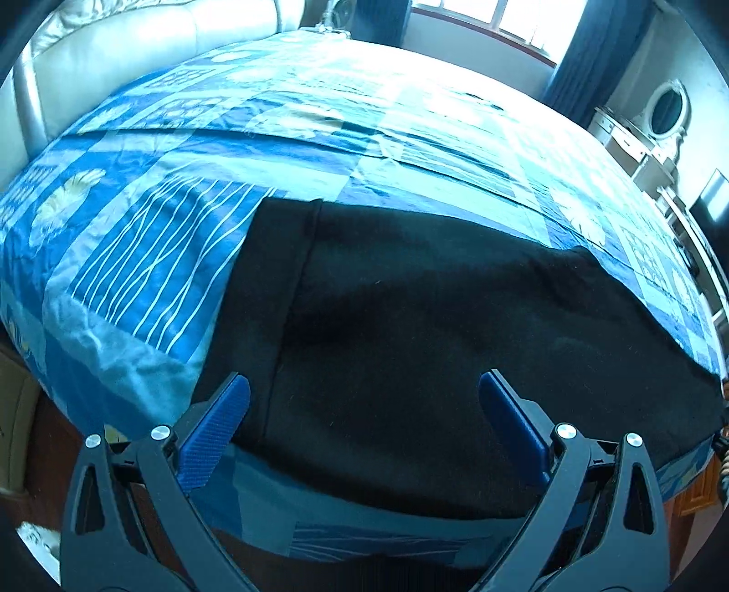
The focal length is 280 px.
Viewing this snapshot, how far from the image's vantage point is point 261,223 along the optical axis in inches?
6.38

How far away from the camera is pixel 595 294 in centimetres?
20.5

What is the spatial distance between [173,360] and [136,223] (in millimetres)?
138

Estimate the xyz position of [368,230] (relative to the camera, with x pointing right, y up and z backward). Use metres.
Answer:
(0.002, 0.040, -0.172)

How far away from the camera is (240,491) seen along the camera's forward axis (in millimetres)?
109

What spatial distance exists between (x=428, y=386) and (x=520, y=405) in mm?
56

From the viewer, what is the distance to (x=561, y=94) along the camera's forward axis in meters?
1.751

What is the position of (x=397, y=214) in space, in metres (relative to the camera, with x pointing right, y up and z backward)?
(0.022, 0.054, -0.184)

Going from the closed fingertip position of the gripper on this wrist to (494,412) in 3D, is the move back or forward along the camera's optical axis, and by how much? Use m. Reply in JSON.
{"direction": "back", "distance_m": 0.041}

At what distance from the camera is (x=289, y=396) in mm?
119

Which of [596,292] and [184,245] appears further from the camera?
[596,292]

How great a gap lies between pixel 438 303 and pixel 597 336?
16.5cm

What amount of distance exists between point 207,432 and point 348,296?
0.095m

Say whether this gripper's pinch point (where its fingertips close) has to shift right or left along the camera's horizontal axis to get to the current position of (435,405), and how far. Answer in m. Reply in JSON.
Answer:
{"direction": "right", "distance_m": 0.034}

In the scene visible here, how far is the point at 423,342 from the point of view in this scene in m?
0.139

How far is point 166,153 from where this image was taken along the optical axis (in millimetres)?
241

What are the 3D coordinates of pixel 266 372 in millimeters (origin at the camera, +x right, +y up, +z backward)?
(-46, -36, -123)

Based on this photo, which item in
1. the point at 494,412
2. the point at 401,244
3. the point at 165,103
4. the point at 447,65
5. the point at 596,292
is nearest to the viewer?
the point at 494,412

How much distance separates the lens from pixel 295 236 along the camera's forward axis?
6.38 inches

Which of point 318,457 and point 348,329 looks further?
point 348,329

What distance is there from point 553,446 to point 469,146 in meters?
0.409

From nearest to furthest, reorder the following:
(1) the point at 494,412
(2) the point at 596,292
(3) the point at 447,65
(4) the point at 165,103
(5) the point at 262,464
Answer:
(1) the point at 494,412
(5) the point at 262,464
(2) the point at 596,292
(4) the point at 165,103
(3) the point at 447,65

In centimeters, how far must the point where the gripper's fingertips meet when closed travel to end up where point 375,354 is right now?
0.9

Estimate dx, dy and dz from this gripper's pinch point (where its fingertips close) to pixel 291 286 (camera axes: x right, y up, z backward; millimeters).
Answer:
(-38, 39, -16)

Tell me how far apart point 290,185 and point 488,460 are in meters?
0.247

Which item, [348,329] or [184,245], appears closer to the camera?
[348,329]

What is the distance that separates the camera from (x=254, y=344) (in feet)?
0.421
